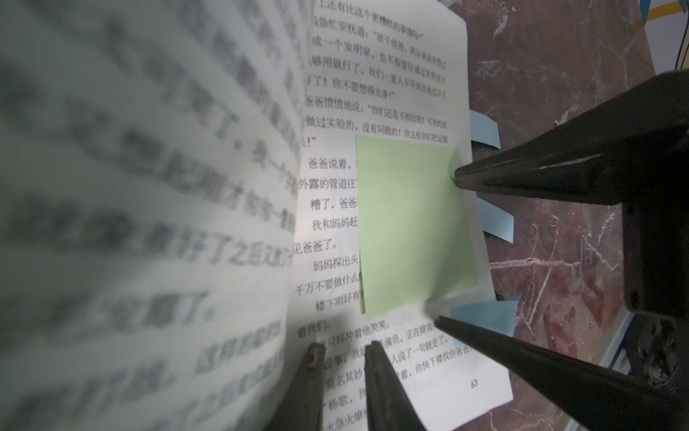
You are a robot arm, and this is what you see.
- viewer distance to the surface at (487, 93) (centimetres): 18
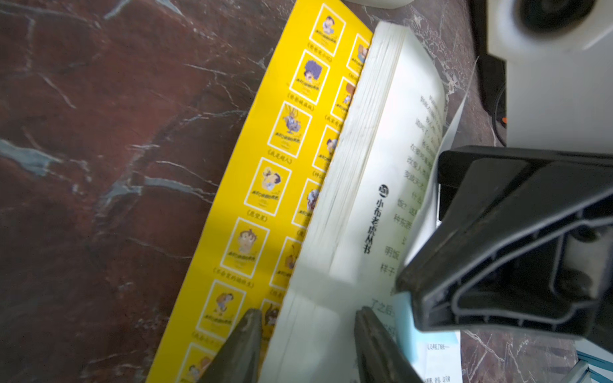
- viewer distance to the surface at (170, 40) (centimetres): 13
